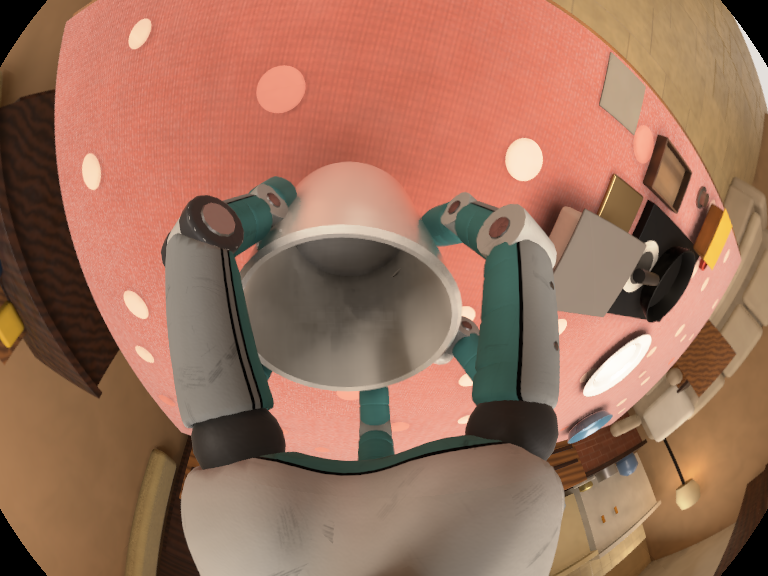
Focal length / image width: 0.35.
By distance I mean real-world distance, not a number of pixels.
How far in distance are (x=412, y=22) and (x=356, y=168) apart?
192mm

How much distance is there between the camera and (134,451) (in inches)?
43.02

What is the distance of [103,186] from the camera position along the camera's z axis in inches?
8.04

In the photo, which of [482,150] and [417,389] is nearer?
[482,150]

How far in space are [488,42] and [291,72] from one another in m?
0.19

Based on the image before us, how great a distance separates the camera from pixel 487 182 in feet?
0.85

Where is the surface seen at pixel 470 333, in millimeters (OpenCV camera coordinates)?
(44, 23, 130)

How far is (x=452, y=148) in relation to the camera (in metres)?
0.24

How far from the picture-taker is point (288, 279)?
0.15 metres

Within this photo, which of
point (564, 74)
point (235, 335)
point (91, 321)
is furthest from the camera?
point (91, 321)

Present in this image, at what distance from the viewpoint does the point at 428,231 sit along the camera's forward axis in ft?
0.36

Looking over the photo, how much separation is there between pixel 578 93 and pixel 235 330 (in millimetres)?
372

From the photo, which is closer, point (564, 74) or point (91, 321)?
point (564, 74)

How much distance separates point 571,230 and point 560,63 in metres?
0.20

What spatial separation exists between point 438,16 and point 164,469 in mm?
2786

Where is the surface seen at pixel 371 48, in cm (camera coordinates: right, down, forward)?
(-1.1, -22.0, 17.6)

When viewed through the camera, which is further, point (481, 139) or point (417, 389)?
point (417, 389)

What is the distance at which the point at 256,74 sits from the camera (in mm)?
178

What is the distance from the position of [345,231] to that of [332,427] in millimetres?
613

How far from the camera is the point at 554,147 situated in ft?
0.77

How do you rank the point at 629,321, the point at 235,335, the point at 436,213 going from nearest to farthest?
the point at 235,335, the point at 436,213, the point at 629,321

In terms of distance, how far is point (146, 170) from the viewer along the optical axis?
0.693ft

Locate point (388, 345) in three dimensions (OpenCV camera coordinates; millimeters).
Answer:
(2, 31, 140)
